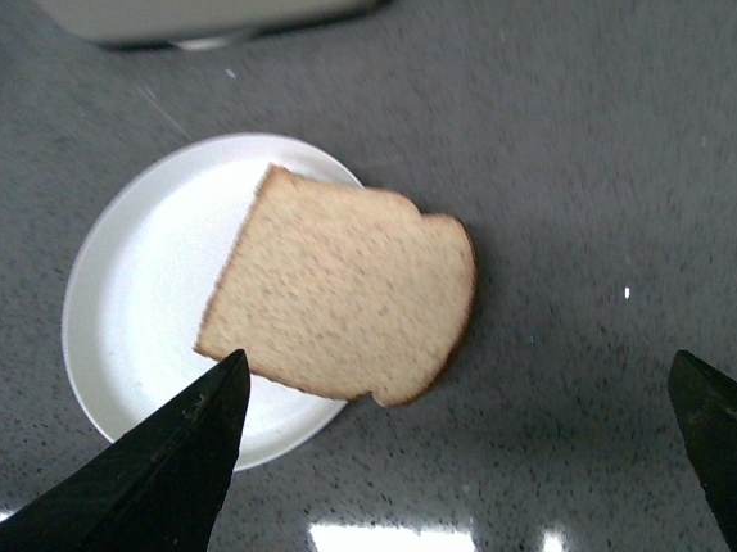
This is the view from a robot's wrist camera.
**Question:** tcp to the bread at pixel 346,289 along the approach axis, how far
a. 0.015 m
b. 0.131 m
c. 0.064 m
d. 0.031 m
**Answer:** b

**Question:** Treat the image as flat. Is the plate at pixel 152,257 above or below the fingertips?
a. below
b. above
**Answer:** b

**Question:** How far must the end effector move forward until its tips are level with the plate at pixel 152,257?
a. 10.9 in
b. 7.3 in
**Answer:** b

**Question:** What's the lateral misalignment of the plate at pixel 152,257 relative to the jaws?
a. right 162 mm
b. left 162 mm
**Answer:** b

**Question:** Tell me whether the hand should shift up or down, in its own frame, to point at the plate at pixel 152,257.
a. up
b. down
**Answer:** b

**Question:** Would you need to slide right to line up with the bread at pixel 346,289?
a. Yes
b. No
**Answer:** b

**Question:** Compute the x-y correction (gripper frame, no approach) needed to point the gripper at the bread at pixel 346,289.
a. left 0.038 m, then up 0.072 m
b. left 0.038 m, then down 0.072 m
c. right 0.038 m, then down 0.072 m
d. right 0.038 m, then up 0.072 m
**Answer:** b

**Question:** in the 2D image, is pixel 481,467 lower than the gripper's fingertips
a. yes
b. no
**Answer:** a

